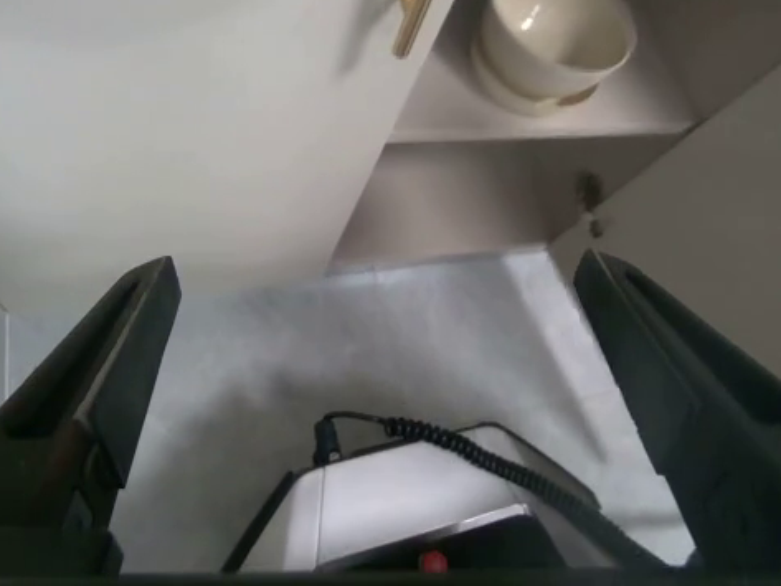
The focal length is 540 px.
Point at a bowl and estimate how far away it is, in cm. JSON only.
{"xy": [552, 40], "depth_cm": 58.8}
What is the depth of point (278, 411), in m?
0.788
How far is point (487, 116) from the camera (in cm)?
54.4
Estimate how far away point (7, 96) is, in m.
0.358
